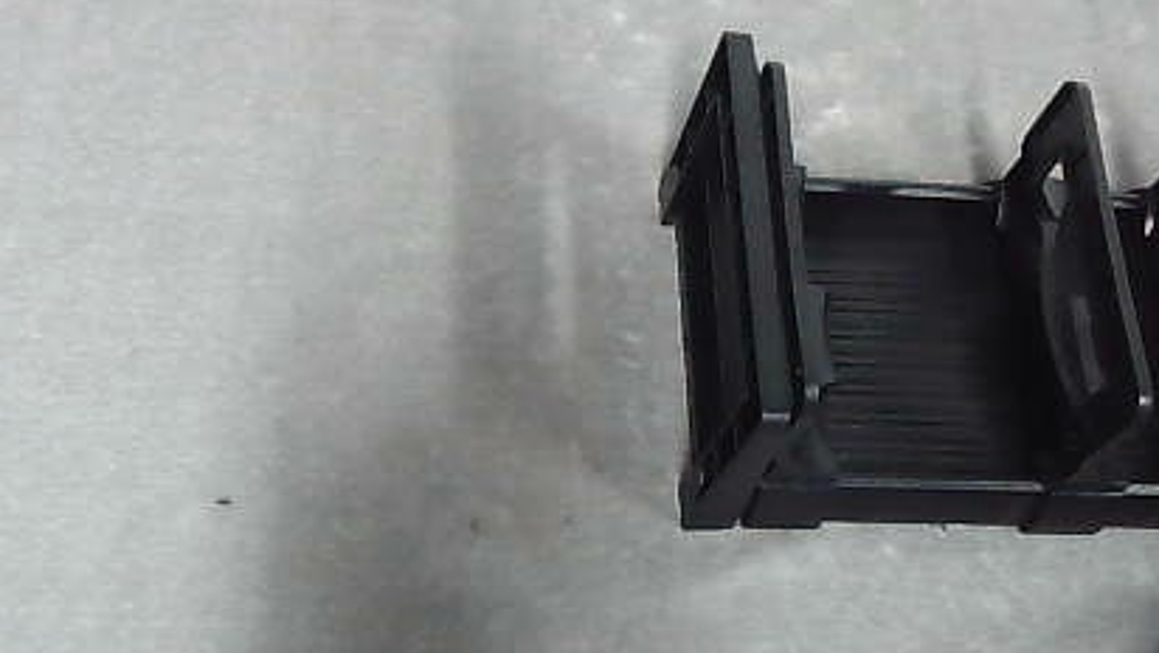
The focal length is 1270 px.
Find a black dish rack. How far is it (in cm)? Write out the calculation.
Pixel: (963, 356)
Endpoints: (1034, 531), (1039, 115)
Apparent size = sqrt((1039 - 1034)^2 + (531 - 115)^2) = 416 px
Physical size: about 12.7 cm
Depth = focal length * physical size / apparent size = 1270 * 12.7 / 416 = 38.8 cm
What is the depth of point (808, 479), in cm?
37.3
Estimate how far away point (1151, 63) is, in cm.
48.3
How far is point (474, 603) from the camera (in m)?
0.373
